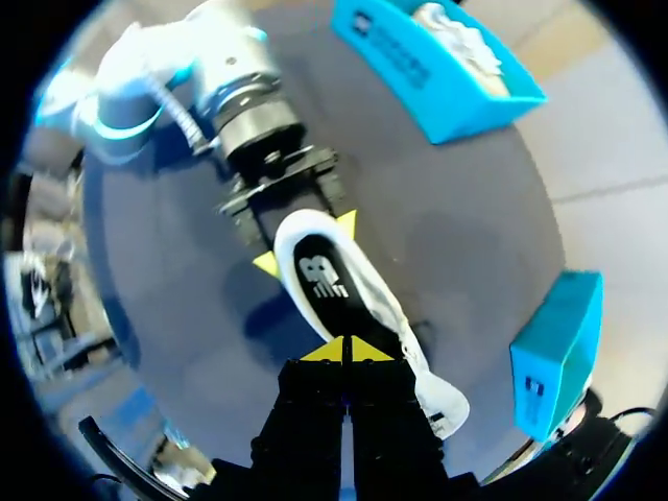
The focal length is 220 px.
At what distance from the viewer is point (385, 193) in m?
0.286

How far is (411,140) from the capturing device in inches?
11.68

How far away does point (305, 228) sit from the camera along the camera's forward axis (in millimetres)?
158

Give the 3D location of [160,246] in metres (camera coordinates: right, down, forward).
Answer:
(-0.264, -0.014, 0.225)

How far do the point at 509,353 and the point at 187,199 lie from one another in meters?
0.631

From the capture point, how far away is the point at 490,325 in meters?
0.321

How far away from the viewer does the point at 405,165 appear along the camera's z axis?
293mm

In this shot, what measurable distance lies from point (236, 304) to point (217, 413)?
7.80 inches

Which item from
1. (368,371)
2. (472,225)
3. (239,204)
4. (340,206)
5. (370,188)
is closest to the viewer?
(368,371)

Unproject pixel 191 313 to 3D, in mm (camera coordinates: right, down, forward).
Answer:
(-211, 77, 234)

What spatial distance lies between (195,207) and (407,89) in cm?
35.8

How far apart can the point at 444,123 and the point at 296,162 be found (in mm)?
222

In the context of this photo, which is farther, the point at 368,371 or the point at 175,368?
the point at 175,368

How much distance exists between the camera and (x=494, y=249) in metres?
0.323

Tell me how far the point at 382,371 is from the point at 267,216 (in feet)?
0.758

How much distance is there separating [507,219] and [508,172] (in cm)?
10.8

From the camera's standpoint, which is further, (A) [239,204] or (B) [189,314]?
(B) [189,314]

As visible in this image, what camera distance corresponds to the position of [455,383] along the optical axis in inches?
12.10

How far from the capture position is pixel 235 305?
0.810ft

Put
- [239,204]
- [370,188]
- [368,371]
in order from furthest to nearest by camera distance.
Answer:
1. [370,188]
2. [239,204]
3. [368,371]

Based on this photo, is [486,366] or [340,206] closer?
[340,206]

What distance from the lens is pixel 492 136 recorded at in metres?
0.336

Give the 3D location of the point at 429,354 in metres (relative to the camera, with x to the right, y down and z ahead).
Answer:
(0.124, 0.149, 0.296)
